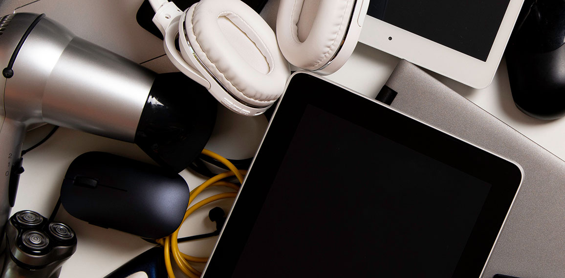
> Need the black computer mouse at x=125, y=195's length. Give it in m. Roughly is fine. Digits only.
0.10
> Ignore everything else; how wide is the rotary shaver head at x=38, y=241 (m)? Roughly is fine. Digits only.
0.06
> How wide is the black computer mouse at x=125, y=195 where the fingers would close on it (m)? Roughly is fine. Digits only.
0.06
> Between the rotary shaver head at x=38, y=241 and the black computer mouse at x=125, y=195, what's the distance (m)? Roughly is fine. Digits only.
0.07
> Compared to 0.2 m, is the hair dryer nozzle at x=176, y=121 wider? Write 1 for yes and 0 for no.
0
